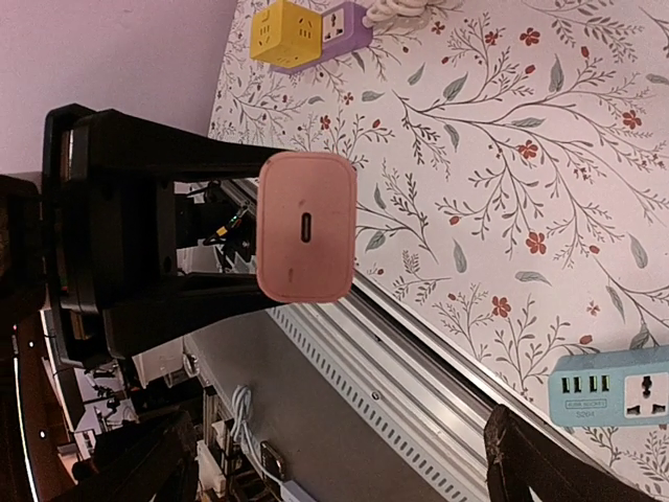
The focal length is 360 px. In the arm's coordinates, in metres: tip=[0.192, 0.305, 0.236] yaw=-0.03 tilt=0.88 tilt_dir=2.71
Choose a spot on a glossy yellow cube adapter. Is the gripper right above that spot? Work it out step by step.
Glossy yellow cube adapter: pixel (286, 30)
Where the gripper would land: (554, 287)
Error right in the picture ≈ -0.227 m
Error up in the picture ≈ 0.250 m
Picture right, in the arm's axes = (cos(yaw), sin(yaw)) = (cos(-0.03), sin(-0.03)) = (1.000, -0.030)
Picture up, in the arm's axes = (-sin(yaw), cos(yaw)) = (0.030, 1.000)
Move = error right × picture right + error up × picture up = -0.227 × (1.000, -0.030) + 0.250 × (0.030, 1.000) = (-0.220, 0.257) m
Goal = tip + move = (0.192, 0.305) + (-0.220, 0.257) = (-0.028, 0.562) m
Length of the move = √((-0.220)² + 0.257²) = 0.338 m
Lined up (within 0.02 m)? 0.338 ≥ 0.02, so no
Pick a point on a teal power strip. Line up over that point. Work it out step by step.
Teal power strip: pixel (604, 389)
Where the gripper would land: (554, 287)
Error right in the picture ≈ 0.058 m
Error up in the picture ≈ -0.062 m
Picture right, in the arm's axes = (cos(yaw), sin(yaw)) = (cos(-0.03), sin(-0.03)) = (1.000, -0.030)
Picture up, in the arm's axes = (-sin(yaw), cos(yaw)) = (0.030, 1.000)
Move = error right × picture right + error up × picture up = 0.058 × (1.000, -0.030) + (-0.062) × (0.030, 1.000) = (0.056, -0.064) m
Goal = tip + move = (0.192, 0.305) + (0.056, -0.064) = (0.248, 0.241) m
Length of the move = √(0.056² + (-0.064)²) = 0.085 m
Lined up already (within 0.02 m)? 0.085 ≥ 0.02, so no
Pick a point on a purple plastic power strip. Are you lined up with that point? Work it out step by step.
Purple plastic power strip: pixel (356, 37)
Where the gripper would land: (554, 287)
Error right in the picture ≈ -0.184 m
Error up in the picture ≈ 0.244 m
Picture right, in the arm's axes = (cos(yaw), sin(yaw)) = (cos(-0.03), sin(-0.03)) = (1.000, -0.030)
Picture up, in the arm's axes = (-sin(yaw), cos(yaw)) = (0.030, 1.000)
Move = error right × picture right + error up × picture up = -0.184 × (1.000, -0.030) + 0.244 × (0.030, 1.000) = (-0.177, 0.250) m
Goal = tip + move = (0.192, 0.305) + (-0.177, 0.250) = (0.015, 0.555) m
Length of the move = √((-0.177)² + 0.250²) = 0.306 m
Lined up (within 0.02 m)? 0.306 ≥ 0.02, so no
